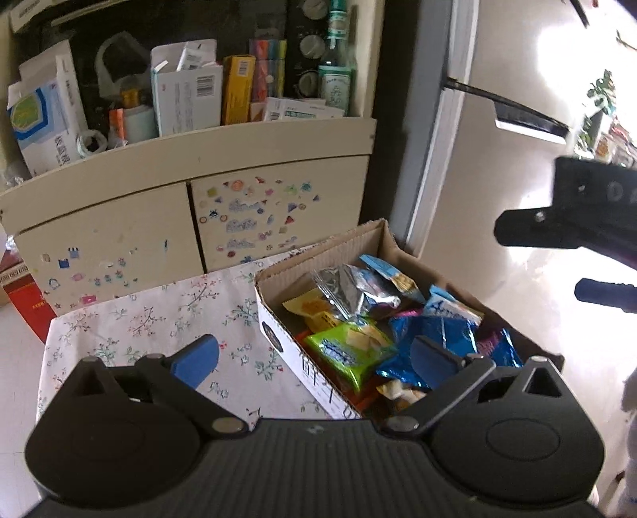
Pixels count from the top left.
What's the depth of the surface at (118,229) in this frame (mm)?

About 313 mm

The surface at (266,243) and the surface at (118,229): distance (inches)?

About 8.6 in

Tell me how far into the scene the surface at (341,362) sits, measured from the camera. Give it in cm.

About 24.1 cm

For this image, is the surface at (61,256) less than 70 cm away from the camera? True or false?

True

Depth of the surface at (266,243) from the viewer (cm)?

About 44.2 cm

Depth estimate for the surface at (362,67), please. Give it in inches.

About 13.9 in

